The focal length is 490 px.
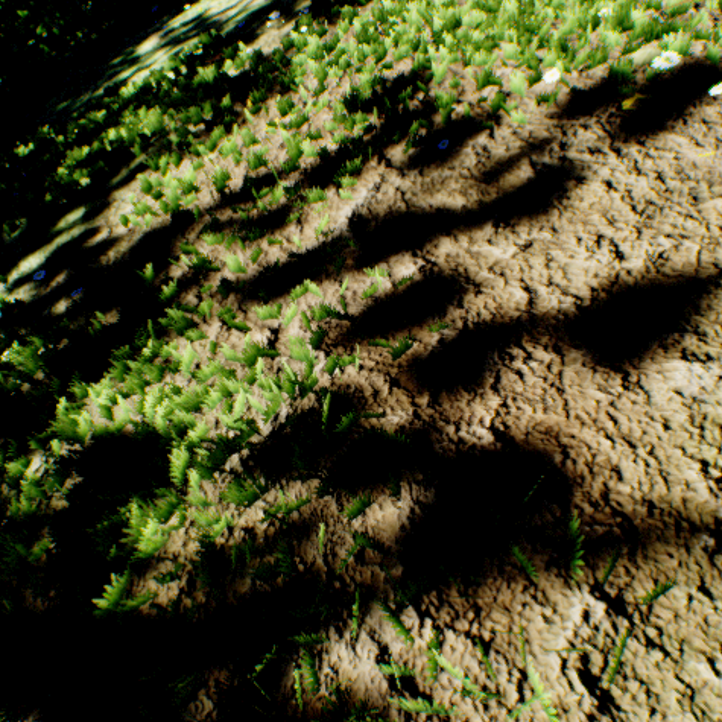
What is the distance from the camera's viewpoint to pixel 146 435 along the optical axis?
68.6 inches

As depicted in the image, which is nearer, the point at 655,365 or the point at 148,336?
the point at 655,365

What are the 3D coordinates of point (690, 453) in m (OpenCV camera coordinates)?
(0.81, 0.23, 1.25)

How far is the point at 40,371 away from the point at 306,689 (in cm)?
197

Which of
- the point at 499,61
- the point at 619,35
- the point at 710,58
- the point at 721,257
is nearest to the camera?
the point at 721,257

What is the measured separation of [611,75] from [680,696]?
7.16 ft

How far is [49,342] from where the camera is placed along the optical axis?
236cm

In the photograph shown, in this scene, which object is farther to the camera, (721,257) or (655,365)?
(721,257)

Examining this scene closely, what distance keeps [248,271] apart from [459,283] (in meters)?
1.01

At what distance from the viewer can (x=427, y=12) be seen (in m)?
3.00

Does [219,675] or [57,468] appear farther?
[57,468]

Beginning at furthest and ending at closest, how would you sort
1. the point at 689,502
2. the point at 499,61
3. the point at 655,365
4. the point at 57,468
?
the point at 499,61 → the point at 57,468 → the point at 655,365 → the point at 689,502

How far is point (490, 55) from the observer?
2456 mm

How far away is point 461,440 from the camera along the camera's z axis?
57.7 inches

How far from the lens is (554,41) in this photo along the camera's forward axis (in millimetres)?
2294

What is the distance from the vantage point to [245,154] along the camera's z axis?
2.92 m

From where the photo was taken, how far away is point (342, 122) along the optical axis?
2661 millimetres

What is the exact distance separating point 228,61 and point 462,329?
3275 millimetres

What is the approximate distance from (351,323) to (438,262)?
1.36 feet

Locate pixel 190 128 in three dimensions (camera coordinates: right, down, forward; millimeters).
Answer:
(-1213, -1641, 3391)

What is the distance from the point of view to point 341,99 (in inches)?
108

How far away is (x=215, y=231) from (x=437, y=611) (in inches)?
83.2

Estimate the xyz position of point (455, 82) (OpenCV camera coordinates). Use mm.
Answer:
(462, -1398, 2516)
